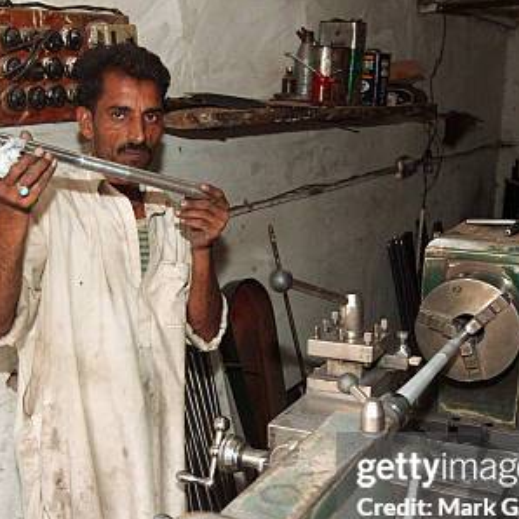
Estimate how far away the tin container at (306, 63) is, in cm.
284.2
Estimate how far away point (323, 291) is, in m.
1.45
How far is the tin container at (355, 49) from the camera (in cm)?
306.1
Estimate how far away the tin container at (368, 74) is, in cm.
325.2
